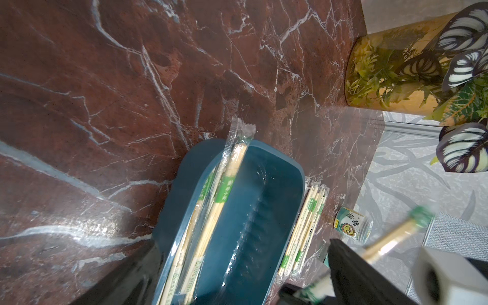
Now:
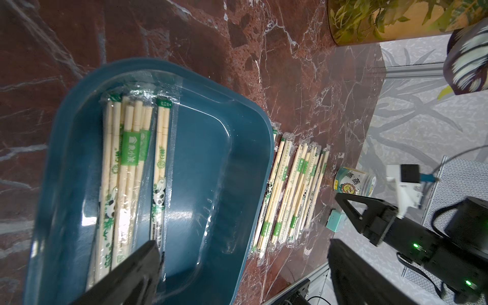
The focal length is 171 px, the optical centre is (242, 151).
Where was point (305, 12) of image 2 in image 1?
[328, 82]
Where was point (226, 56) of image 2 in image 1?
[271, 116]
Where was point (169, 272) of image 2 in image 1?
[198, 292]
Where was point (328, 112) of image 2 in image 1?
[336, 159]
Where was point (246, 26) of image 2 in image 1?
[288, 94]
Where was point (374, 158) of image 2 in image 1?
[371, 202]
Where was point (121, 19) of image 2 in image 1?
[213, 94]
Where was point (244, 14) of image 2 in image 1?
[287, 86]
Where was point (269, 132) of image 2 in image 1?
[303, 183]
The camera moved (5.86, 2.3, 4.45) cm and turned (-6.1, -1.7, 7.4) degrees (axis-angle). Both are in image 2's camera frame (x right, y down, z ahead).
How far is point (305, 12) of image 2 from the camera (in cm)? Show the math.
Match in image 1: (328, 82)
Lens distortion: small, but non-square pixels can throw off triangulation
Depth ~ 26.2 cm
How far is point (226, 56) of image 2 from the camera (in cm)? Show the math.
Match in image 1: (271, 116)
Lens distortion: small, but non-square pixels can throw off triangulation
Depth ~ 19.5 cm
